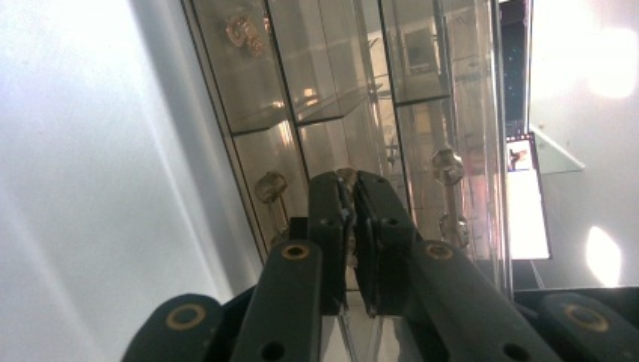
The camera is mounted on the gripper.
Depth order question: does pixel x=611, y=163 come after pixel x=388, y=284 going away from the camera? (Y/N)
Y
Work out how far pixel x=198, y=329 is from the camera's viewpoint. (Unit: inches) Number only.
2.1
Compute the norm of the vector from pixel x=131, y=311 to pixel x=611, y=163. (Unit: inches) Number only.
139.0
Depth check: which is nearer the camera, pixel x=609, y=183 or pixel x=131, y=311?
pixel x=131, y=311
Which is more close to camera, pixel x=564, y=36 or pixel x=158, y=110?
pixel x=158, y=110
